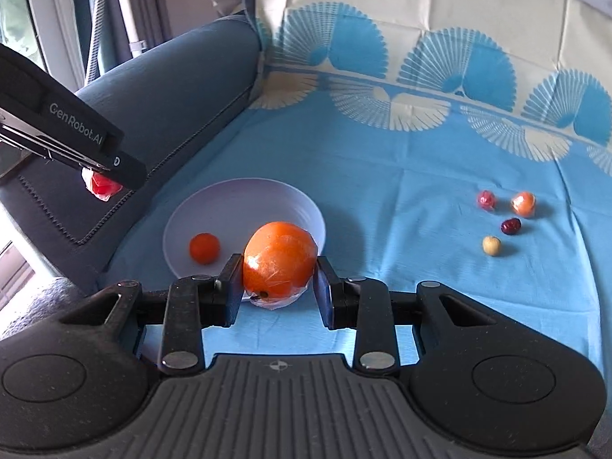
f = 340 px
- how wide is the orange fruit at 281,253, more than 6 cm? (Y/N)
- N
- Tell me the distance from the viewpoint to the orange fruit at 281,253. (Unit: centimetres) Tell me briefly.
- Close to 12.7 cm.
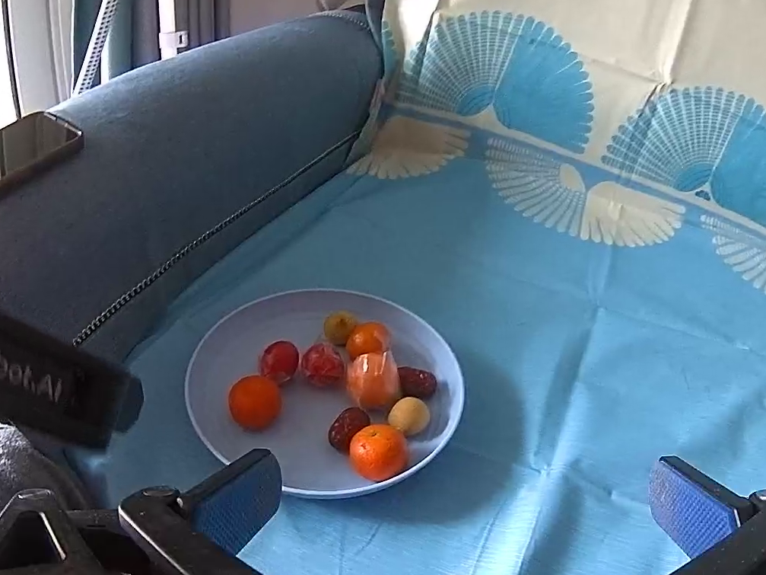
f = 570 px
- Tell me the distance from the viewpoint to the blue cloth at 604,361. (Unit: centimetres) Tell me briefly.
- Close to 48.9 cm.
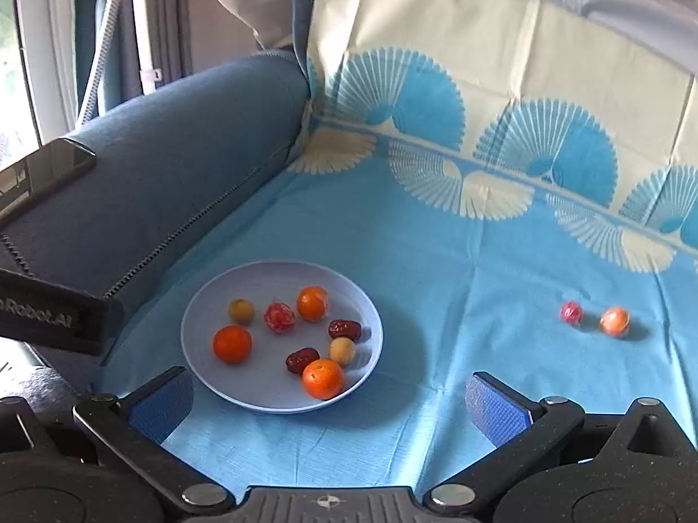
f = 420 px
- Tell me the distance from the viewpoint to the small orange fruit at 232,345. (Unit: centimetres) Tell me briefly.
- Close to 38.8 cm.
